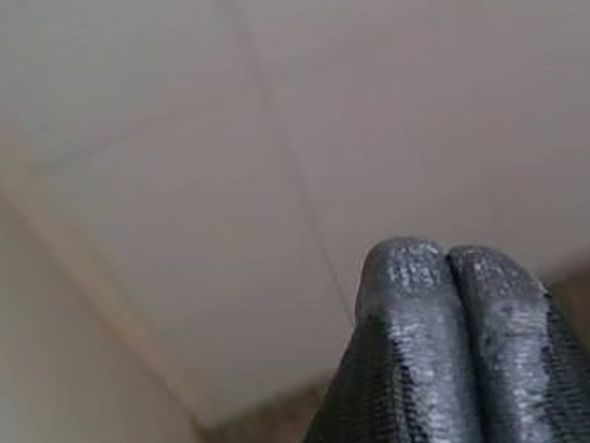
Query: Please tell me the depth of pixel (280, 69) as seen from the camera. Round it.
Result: 23 inches
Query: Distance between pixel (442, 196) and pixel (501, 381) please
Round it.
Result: 28 inches
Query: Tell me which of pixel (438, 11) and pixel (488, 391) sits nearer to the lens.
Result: pixel (488, 391)
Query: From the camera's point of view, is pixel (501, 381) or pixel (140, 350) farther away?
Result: pixel (140, 350)
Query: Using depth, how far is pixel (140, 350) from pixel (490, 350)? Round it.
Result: 30 inches
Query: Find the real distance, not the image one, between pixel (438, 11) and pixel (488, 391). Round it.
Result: 23 inches
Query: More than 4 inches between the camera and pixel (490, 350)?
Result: nope
